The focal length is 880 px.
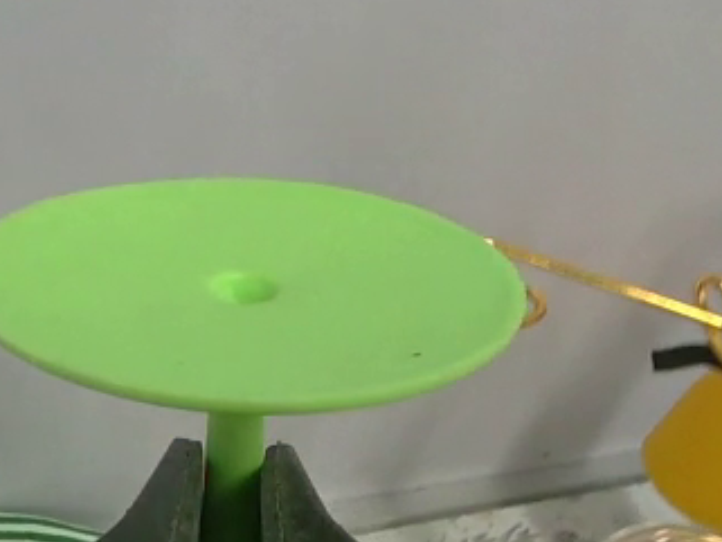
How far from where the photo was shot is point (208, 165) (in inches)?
15.09

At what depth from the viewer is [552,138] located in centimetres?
45.2

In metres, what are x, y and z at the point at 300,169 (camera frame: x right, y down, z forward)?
(-0.028, -0.046, 0.405)

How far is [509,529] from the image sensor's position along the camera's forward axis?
0.613 metres

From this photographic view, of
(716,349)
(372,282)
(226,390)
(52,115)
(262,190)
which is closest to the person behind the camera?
(226,390)

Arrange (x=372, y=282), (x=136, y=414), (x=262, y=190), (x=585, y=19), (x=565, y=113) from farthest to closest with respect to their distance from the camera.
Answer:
(x=136, y=414)
(x=565, y=113)
(x=585, y=19)
(x=262, y=190)
(x=372, y=282)

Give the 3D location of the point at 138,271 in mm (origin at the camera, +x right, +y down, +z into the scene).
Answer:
(-31, 0, 118)

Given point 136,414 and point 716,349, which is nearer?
point 716,349

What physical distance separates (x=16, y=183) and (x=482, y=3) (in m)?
0.208

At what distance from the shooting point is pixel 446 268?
0.405 feet

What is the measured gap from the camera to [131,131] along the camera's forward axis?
358 millimetres

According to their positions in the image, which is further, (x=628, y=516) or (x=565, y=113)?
(x=628, y=516)

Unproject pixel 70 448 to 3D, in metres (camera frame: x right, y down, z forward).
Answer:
(-0.164, 0.100, 0.475)

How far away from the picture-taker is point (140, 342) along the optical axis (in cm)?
9.9

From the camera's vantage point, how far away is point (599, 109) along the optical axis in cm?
45.0

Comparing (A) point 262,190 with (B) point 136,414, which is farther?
(B) point 136,414

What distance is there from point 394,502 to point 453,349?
535mm

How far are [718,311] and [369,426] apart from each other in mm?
244

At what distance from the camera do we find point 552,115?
44.2 cm

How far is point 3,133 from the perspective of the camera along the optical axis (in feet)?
1.103

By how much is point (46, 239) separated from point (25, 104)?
0.232 metres

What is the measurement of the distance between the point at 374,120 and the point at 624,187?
166 millimetres

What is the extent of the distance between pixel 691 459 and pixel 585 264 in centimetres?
12.4
